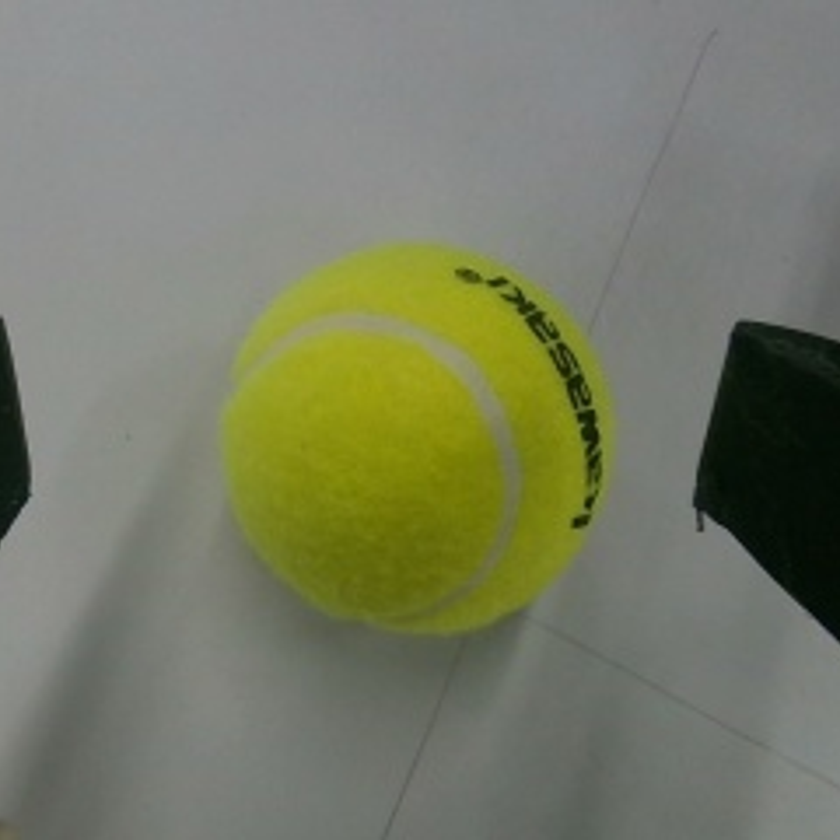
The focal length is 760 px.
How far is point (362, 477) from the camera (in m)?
0.107
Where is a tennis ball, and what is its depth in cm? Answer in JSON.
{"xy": [421, 411], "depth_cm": 10.5}
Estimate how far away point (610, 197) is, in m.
0.206
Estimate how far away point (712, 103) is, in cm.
22.3
